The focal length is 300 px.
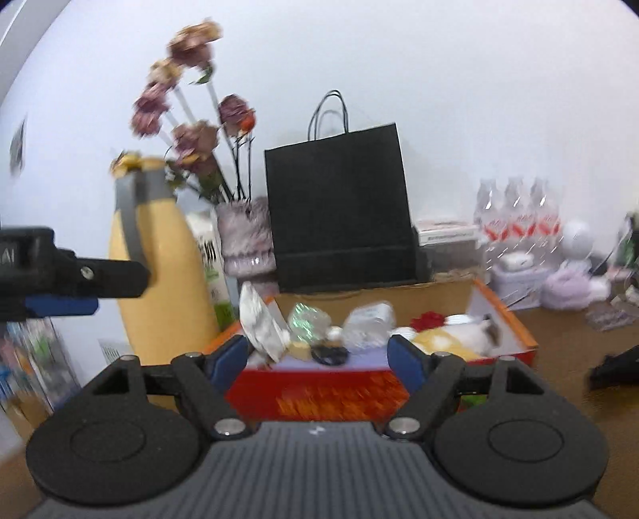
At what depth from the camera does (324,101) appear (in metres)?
0.545

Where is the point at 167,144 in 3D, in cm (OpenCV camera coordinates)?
(-40.8, -32.8, 67.3)

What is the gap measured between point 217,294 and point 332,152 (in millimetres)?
340

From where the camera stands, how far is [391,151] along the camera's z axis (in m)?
0.437

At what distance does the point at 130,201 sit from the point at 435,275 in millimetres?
448

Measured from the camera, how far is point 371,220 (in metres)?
0.477

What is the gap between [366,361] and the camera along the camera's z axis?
1.157ft

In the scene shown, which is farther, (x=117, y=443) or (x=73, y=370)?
(x=73, y=370)

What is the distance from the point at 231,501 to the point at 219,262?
0.550 m

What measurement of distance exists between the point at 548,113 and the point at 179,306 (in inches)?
29.39

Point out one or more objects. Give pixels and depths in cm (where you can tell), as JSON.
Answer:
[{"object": "yellow-and-white plush toy", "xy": [459, 339], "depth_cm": 28.4}, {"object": "black coiled cable", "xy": [330, 353]}, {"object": "brown wooden table", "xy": [567, 383]}, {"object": "clear iridescent packet", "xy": [308, 319]}, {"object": "white plastic pack", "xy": [370, 323], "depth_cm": 37.8}, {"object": "white crumpled bag", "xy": [258, 323], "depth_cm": 38.9}]

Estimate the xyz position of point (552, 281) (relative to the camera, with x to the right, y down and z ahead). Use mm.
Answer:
(377, 23, 374)

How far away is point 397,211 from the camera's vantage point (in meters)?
0.459

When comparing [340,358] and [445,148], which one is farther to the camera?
[445,148]

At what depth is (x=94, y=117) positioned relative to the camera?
735mm

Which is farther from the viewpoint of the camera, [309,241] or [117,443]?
[309,241]

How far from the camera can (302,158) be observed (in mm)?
492

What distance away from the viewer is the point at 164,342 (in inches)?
12.95
